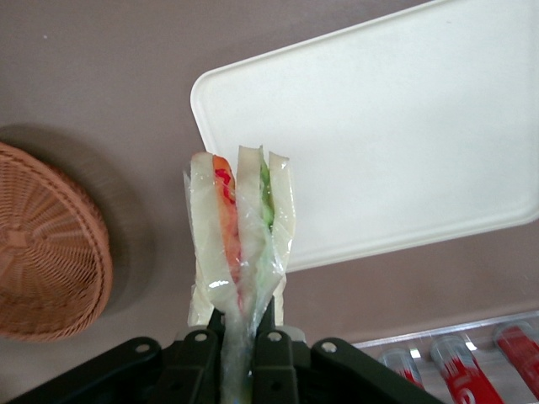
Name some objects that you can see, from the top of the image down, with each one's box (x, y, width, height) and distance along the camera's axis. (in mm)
1. white tray: [191, 0, 348, 271], 368 mm
2. brown wicker basket: [0, 143, 113, 198], 458 mm
3. clear plastic container: [354, 311, 185, 93], 467 mm
4. red soda can: [494, 322, 45, 76], 436 mm
5. red soda can: [430, 336, 74, 68], 401 mm
6. red soda can: [378, 348, 46, 40], 475 mm

